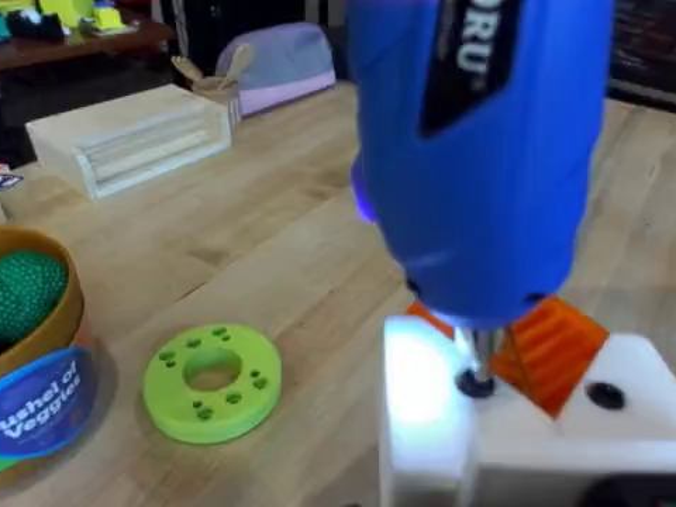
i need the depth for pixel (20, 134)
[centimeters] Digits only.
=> 150.7
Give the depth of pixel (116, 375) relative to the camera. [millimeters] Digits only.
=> 364
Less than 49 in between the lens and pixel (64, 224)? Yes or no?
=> Yes
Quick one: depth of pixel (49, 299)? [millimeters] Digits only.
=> 288
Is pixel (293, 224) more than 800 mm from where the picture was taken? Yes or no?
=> No
